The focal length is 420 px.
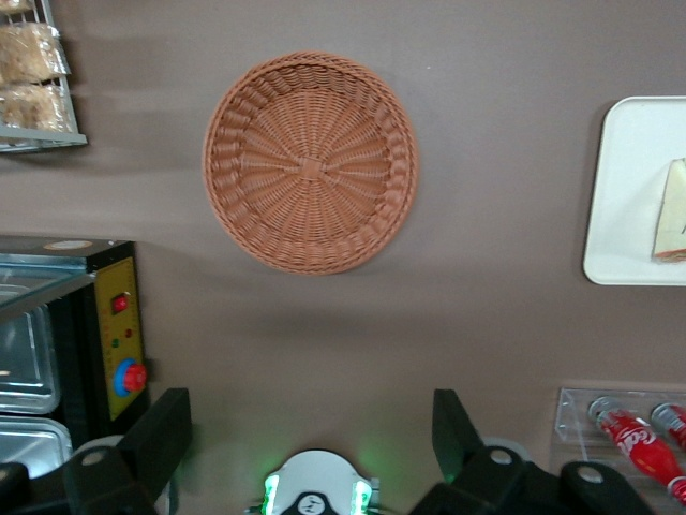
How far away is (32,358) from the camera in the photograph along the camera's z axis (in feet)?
1.842

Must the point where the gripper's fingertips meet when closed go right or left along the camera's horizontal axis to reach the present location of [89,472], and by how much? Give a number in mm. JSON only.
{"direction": "left", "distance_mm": 49}

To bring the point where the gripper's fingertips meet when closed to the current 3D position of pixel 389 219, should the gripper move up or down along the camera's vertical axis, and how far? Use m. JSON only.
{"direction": "up", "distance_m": 0.112}

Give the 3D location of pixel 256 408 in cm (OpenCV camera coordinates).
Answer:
(-15.3, 24.9, 71.3)

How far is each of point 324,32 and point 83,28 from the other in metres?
0.339

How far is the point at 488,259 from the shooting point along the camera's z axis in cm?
62.8

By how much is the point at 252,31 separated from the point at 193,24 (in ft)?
0.272

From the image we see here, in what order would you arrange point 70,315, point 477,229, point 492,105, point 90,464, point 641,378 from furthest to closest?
1. point 641,378
2. point 477,229
3. point 492,105
4. point 70,315
5. point 90,464

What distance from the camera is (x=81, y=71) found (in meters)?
0.593

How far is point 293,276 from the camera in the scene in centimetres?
65.1

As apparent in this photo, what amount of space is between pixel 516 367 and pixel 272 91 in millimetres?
559

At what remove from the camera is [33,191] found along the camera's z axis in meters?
0.640

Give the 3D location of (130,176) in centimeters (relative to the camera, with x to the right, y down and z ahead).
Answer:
(-32.7, -13.1, 62.6)

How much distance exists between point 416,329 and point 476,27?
440 mm

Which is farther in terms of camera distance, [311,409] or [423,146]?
[311,409]

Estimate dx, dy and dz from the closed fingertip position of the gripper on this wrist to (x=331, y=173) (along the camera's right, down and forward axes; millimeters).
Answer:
(-8, -181, 432)

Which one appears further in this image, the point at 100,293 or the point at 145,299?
the point at 145,299

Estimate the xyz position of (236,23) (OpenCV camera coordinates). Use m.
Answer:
(-0.150, -0.329, 0.567)

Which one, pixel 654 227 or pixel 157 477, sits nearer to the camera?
pixel 157 477

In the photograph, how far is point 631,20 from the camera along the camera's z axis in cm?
54.2

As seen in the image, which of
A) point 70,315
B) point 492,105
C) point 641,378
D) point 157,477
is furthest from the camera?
point 641,378

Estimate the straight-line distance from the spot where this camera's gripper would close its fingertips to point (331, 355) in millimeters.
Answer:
527

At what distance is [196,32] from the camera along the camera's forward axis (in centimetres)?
57.3

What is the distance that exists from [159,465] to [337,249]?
49.2cm

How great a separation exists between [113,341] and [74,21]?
45.3 cm

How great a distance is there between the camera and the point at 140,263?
2.165 feet

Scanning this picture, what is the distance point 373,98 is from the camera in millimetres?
542
